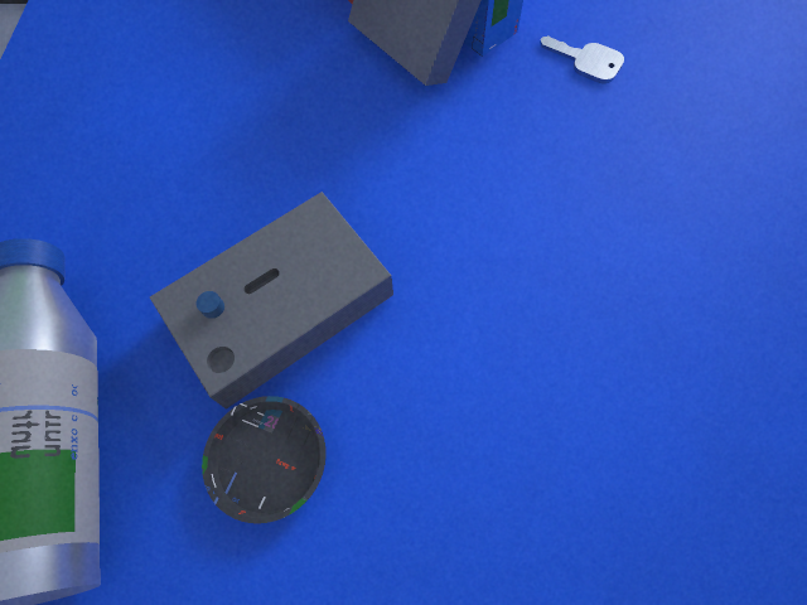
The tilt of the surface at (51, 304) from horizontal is 60°.
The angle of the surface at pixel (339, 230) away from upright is 90°.
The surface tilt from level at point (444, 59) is 90°.
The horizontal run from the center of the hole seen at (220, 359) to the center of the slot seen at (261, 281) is 0.04 m.
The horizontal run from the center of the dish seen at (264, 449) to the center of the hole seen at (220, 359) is 0.05 m.
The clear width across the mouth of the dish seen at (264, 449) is 0.05 m.
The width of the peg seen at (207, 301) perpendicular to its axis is 0.01 m.
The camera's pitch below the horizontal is 66°.
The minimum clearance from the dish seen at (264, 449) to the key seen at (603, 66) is 0.26 m.
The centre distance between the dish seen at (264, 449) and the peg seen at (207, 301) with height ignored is 0.07 m.
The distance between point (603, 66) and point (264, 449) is 0.29 m.
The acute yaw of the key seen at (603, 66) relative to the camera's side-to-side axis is 32°.
